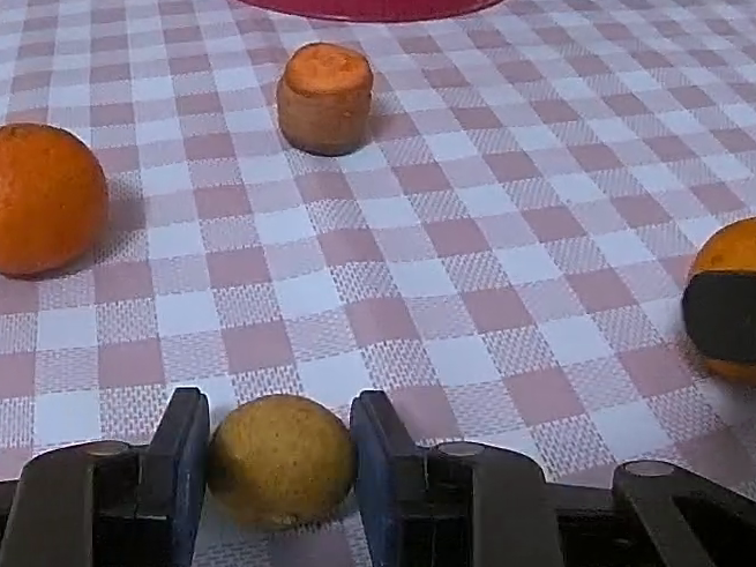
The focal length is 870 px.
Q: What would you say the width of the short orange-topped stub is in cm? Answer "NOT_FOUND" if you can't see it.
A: Around 2.9 centimeters, I'd say.
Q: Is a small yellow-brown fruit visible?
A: yes
